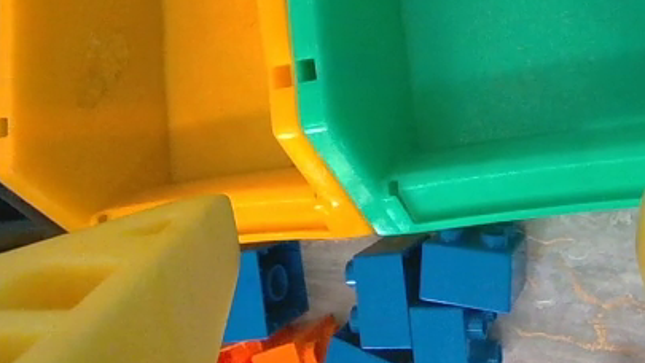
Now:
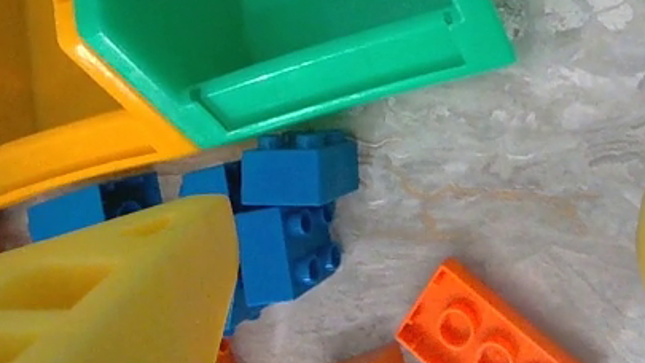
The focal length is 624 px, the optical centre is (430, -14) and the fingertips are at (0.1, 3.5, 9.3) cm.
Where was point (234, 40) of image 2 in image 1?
[406, 116]
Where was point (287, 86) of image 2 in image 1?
[487, 189]
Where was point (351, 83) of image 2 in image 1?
[556, 194]
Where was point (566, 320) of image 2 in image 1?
out of view
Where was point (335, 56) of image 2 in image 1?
[550, 169]
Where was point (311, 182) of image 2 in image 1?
[499, 287]
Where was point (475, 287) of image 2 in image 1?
out of view
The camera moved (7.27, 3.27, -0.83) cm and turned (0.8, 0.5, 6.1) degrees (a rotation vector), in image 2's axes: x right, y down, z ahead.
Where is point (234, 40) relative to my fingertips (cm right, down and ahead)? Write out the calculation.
Match in image 1: (406, 116)
Lens distortion: small
With the camera's turn undone = (406, 116) rotated by (-0.8, -0.5, -6.1) degrees = (415, 127)
Shift in x = 415 - 234 = 181 px
Pixels from centre = 415 - 430 = -15 px
Depth = (focal length * move right - pixels from centre * move ahead) / shift = (624 * 7.27 - (-15) * (-0.83)) / 181 = (4536.48 - 12.45) / 181 = 4524.03 / 181 = 25.0 cm
Right of the camera = (x - centre x) * depth / focal length = (234 - 430) * 25.0 / 624 = -7.9 cm
Down from the camera = (y - centre y) * depth / focal length = (40 - (-14)) * 25.0 / 624 = 2.2 cm
From the fingertips = (right, down, depth) - fingertips = (-7.9, 2.2, 25.0) - (0.1, 3.5, 9.3) = (-8.0, -1.3, 15.7) cm
Would closing now pinch that exact spot? no
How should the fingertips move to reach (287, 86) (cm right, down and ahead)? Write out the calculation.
Match in image 1: (487, 189)
Lens distortion: small
With the camera's turn undone = (487, 189) rotated by (-0.8, -0.5, -6.1) degrees = (504, 192)
Shift in x = 504 - 287 = 217 px
Pixels from centre = 504 - 430 = 74 px
Depth = (focal length * move right - pixels from centre * move ahead) / shift = (624 * 7.27 - 74 * (-0.83)) / 217 = (4536.48 - (-61.42)) / 217 = 4597.9 / 217 = 21.2 cm
Right of the camera = (x - centre x) * depth / focal length = (287 - 430) * 21.2 / 624 = -4.9 cm
Down from the camera = (y - centre y) * depth / focal length = (86 - (-14)) * 21.2 / 624 = 3.4 cm
From the fingertips = (right, down, depth) - fingertips = (-4.9, 3.4, 21.2) - (0.1, 3.5, 9.3) = (-5.0, -0.1, 11.9) cm
Would closing now pinch that exact spot? no
